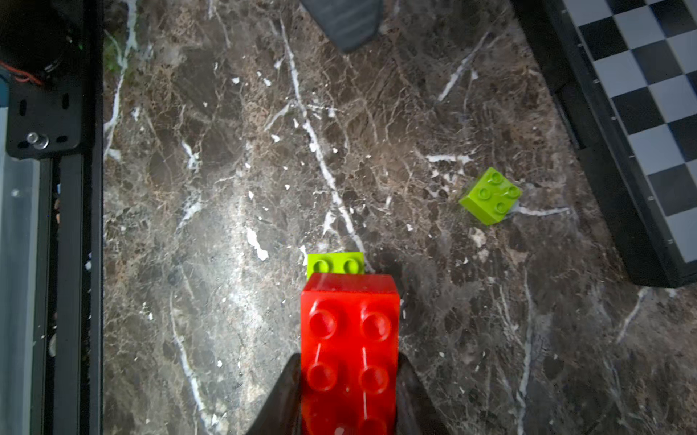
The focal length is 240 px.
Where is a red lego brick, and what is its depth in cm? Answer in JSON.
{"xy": [349, 305], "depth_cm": 7.6}
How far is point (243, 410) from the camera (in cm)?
19.8
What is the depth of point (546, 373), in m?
0.196
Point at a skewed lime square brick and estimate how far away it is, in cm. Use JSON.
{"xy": [492, 197], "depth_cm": 19.6}
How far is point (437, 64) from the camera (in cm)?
23.4
